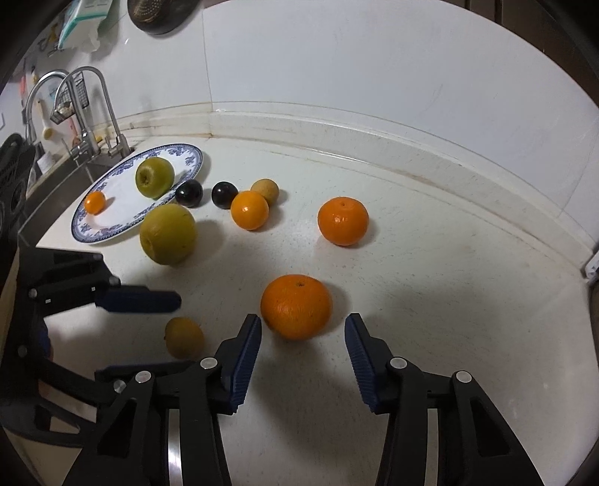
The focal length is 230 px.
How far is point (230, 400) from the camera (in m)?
0.06
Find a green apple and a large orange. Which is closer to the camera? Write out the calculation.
Green apple: at (154, 176), depth ≈ 20.5 cm
Large orange: at (248, 206), depth ≈ 18.2 cm
Depths: 18.2 < 20.5
Closer: large orange
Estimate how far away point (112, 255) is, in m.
0.18
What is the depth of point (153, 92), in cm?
32.1
